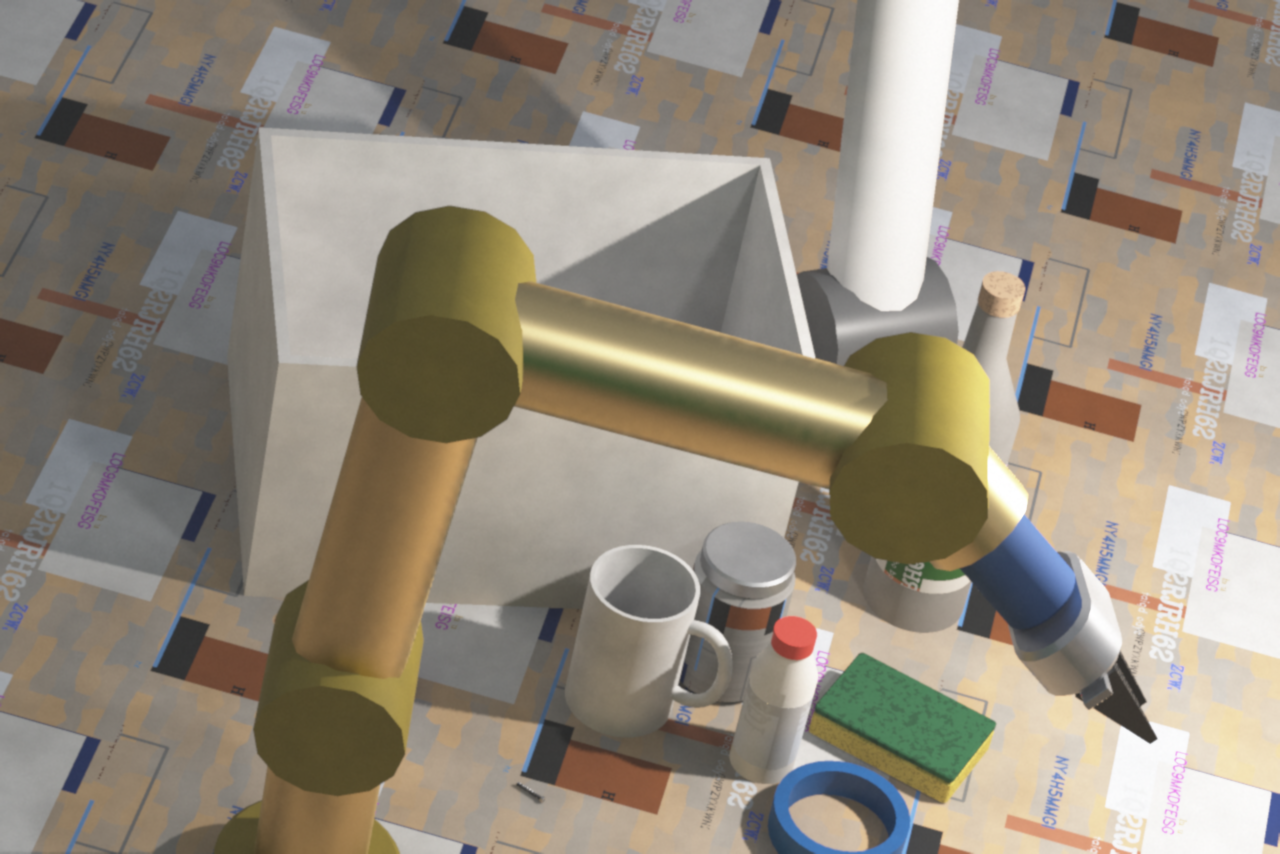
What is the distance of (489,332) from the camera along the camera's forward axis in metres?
2.44

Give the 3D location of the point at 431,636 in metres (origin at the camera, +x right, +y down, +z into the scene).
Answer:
(-0.148, 0.149, 3.037)

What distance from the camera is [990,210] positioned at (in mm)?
3529

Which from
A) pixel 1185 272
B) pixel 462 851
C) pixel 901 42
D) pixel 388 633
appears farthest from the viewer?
pixel 1185 272

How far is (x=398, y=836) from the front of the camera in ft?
9.47

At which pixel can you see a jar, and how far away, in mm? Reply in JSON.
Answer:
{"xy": [738, 601], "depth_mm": 2969}

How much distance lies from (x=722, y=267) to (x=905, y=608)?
0.30 metres

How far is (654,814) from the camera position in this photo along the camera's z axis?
115.82 inches

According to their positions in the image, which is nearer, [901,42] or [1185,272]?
[901,42]

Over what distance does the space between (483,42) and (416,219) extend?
1090mm

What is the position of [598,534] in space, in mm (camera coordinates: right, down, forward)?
(-30, 77, 3037)

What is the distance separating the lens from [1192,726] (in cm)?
310.0

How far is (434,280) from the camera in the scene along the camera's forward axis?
8.075 feet

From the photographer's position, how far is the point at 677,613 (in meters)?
2.99

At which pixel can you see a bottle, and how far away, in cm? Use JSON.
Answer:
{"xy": [776, 703], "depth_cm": 293.1}

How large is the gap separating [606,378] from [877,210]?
2.255ft

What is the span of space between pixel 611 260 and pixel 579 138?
1.086ft

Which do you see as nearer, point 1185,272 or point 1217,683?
point 1217,683

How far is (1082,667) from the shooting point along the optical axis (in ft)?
8.50
